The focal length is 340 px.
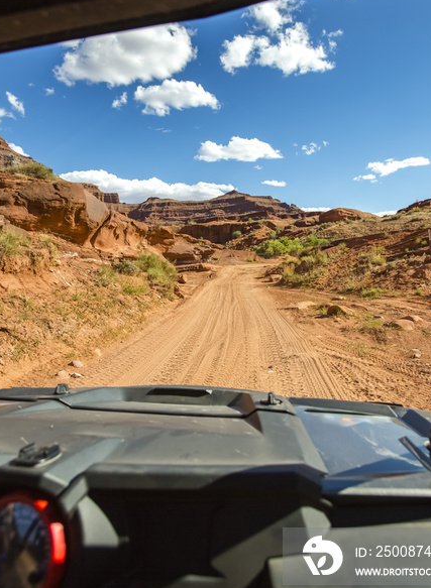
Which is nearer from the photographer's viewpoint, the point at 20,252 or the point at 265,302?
the point at 20,252

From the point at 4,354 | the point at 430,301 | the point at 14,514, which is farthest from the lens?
the point at 430,301

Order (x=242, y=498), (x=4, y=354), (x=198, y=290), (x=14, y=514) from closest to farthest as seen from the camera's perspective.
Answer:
(x=14, y=514)
(x=242, y=498)
(x=4, y=354)
(x=198, y=290)

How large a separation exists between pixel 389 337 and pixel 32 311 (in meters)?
7.47

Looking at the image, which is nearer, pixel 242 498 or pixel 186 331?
pixel 242 498

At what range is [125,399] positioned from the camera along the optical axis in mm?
2132

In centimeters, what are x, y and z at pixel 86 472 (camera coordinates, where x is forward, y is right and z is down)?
(98, -37, 51)

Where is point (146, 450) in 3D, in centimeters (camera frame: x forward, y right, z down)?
(122, -24, 56)

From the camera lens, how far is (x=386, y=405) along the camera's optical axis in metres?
2.17

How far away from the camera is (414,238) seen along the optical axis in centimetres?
1825

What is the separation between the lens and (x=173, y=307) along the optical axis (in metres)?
12.3

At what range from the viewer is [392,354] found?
252 inches

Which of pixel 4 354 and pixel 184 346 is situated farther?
pixel 184 346

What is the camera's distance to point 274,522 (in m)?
0.98

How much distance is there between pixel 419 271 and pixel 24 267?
13027 millimetres

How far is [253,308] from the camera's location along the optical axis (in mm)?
11459

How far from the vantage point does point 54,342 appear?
665 cm

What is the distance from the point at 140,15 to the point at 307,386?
15.8ft

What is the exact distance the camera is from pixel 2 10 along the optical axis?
1229mm

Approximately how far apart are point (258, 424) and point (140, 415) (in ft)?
2.00

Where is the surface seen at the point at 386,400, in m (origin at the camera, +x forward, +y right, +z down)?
(4.53, 2.26, 1.42)

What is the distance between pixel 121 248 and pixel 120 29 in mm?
15375

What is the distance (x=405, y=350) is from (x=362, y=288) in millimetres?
7073
